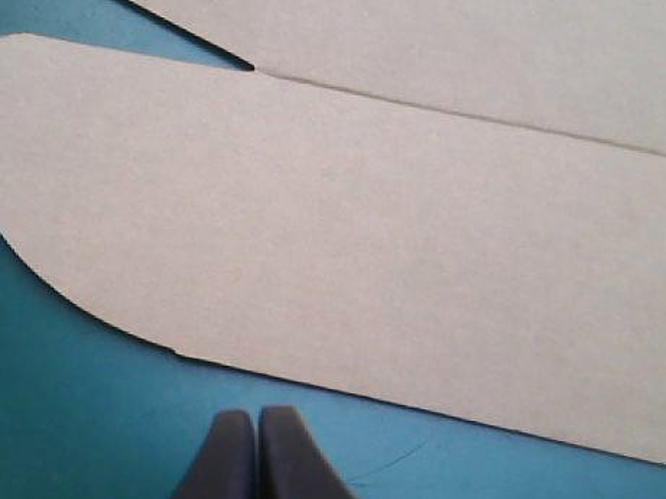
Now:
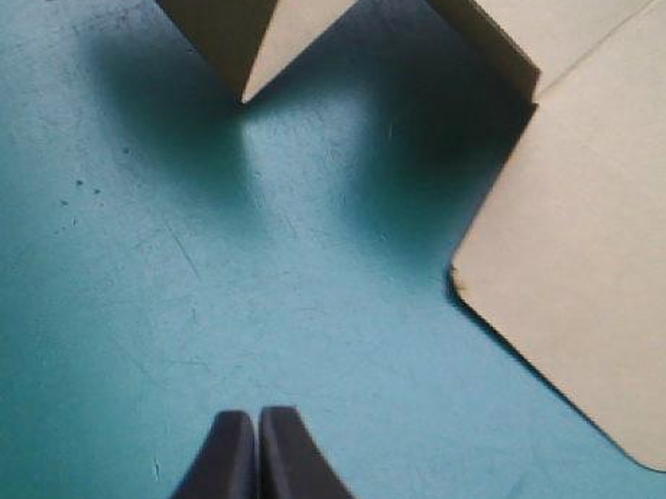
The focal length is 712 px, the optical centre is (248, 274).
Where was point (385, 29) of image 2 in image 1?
out of view
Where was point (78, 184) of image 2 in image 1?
out of view
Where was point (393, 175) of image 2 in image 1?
out of view
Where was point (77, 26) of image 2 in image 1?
out of view
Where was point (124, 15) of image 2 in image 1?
out of view
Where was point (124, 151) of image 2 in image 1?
out of view
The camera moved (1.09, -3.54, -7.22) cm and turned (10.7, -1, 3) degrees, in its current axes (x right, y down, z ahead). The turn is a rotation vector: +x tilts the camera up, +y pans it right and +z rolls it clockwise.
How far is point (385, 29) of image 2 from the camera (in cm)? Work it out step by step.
Match in image 1: out of view, so can't triangulate
Estimated depth: about 41.2 cm
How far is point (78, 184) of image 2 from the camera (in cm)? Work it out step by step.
Match in image 1: out of view, so can't triangulate
Estimated depth: about 35.0 cm
